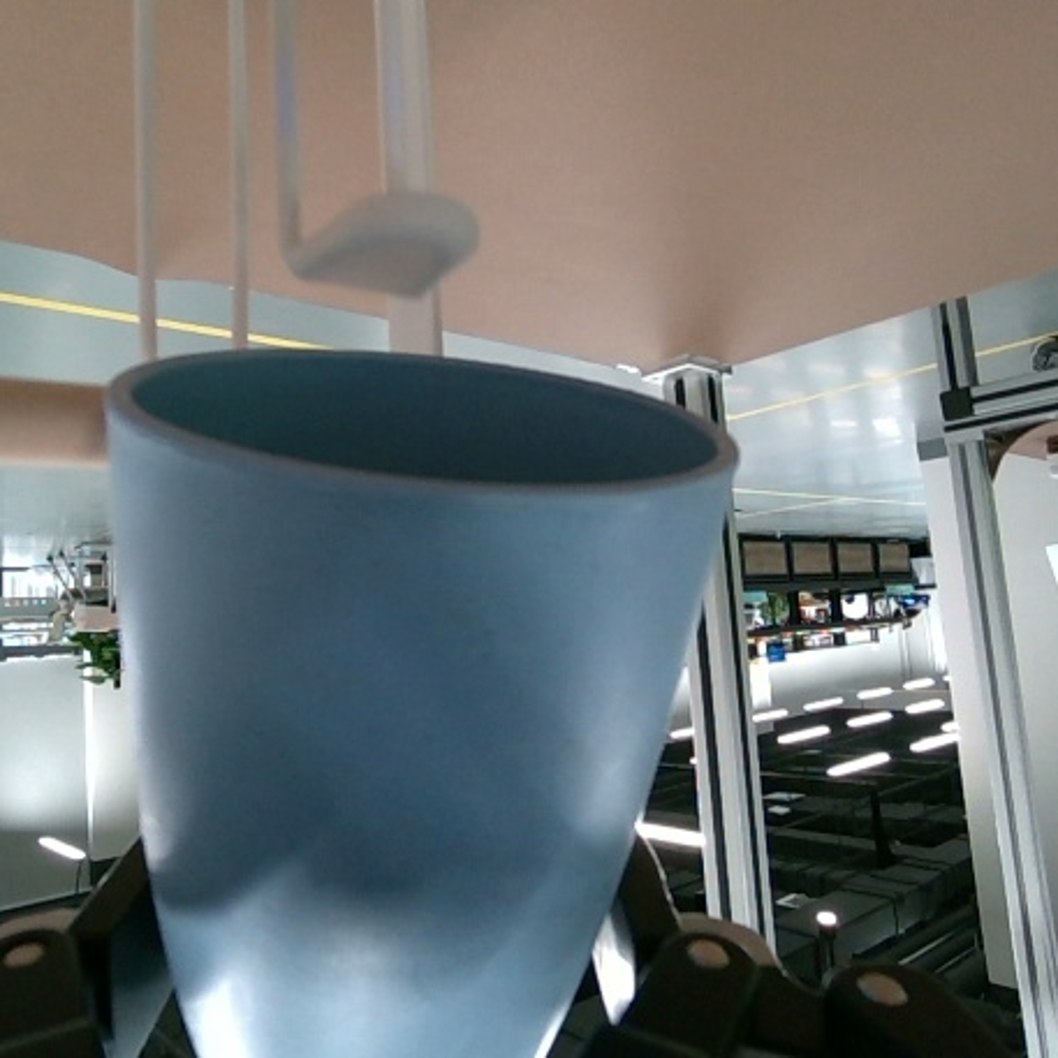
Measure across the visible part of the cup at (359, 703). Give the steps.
True span ≈ 6.2 cm
Opposite edges: (133, 703), (667, 703)
Span in the image = 667 - 133 = 534 px
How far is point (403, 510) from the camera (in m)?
0.080
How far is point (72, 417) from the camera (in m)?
0.141
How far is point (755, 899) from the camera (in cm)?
71.5
